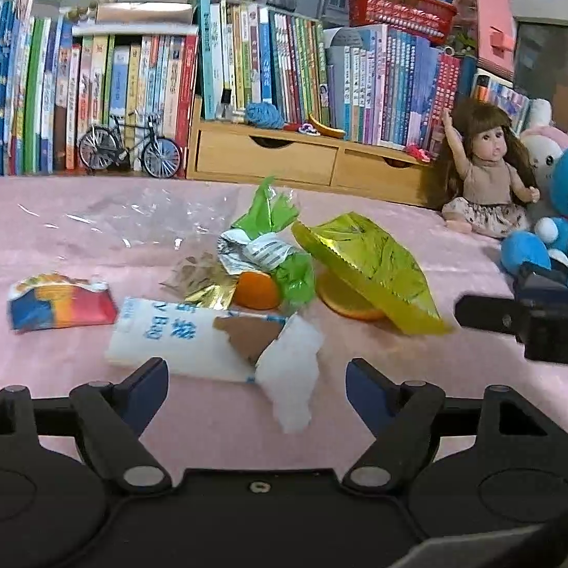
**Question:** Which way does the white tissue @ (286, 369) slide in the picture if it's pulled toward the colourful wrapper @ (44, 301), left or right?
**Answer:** left

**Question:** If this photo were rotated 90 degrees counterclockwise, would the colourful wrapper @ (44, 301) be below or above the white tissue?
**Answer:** below

